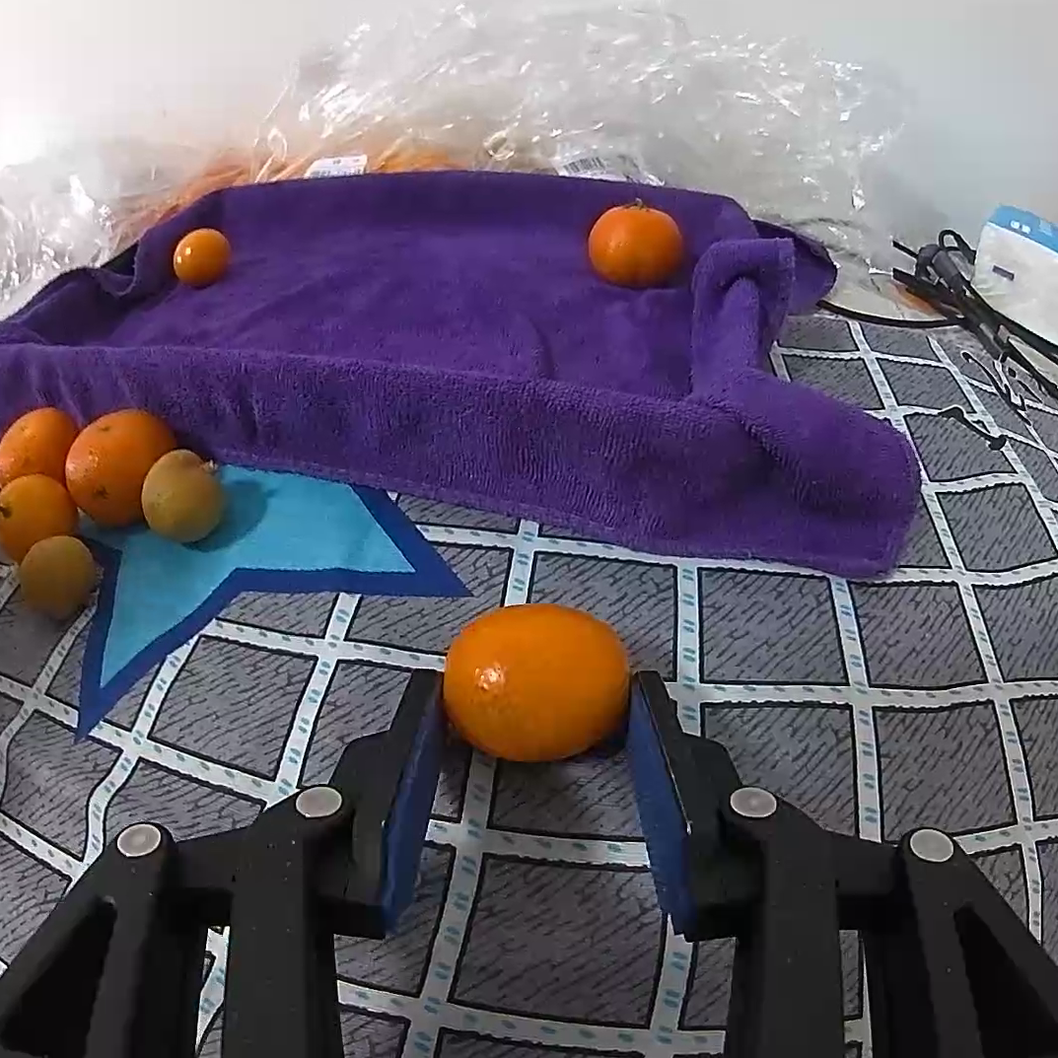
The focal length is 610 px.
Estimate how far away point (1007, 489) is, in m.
0.159
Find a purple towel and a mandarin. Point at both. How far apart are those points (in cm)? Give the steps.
Purple towel: at (446, 335), depth ≈ 22.5 cm
Mandarin: at (536, 682), depth ≈ 10.4 cm
Offset across the image ≈ 10.8 cm
Depth offset = 22.5 - 10.4 = 12.1 cm
Total distance = √(offset across the image² + depth offset²) = √(10.8² + 12.1²) = 16.2 cm
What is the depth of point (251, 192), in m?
0.314
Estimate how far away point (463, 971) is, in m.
0.089
